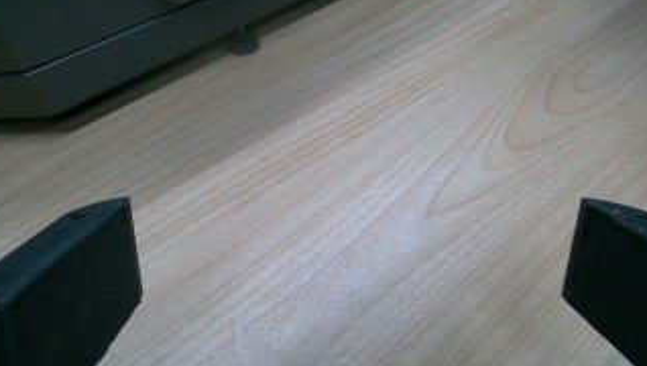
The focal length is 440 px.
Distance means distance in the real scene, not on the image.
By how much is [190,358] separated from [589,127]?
0.438 feet

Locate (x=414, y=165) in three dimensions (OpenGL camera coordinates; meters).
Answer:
(0.026, 0.005, -0.130)

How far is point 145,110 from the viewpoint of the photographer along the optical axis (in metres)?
0.15

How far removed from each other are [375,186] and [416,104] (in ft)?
0.13

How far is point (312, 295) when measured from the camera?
10.2cm

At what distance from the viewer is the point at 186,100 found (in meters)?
0.15

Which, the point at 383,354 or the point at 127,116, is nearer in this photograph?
the point at 383,354

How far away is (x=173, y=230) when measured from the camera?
0.12 m

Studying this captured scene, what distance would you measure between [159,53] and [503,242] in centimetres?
12.3

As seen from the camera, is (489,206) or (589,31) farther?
(589,31)

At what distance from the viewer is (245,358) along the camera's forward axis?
0.303ft

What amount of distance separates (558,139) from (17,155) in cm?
16.9

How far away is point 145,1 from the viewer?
0.14 m

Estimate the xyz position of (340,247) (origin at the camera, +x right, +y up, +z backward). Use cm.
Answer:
(0.4, -1.6, -11.1)

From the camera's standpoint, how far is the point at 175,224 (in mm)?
116

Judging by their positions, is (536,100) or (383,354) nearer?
(383,354)

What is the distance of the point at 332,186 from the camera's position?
0.409 feet

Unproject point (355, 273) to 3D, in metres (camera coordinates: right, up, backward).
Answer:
(0.007, -0.022, -0.106)

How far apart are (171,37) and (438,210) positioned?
0.345 ft

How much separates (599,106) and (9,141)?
19.4 centimetres

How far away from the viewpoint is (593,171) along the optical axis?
0.420 ft
